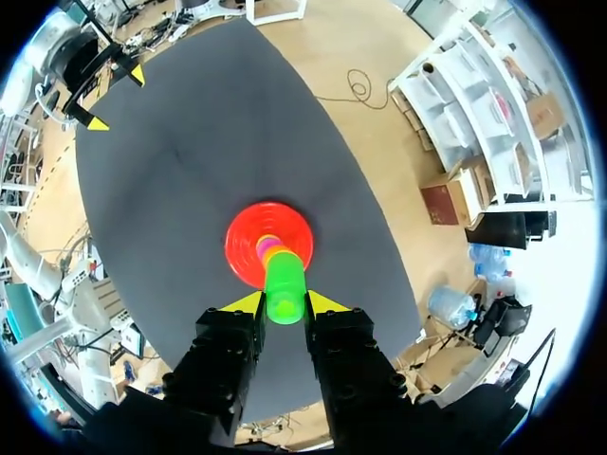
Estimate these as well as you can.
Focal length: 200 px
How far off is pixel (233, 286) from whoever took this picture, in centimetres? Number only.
39.3

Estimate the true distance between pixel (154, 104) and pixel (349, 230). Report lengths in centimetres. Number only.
57.3

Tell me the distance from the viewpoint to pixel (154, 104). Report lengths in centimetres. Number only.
35.5

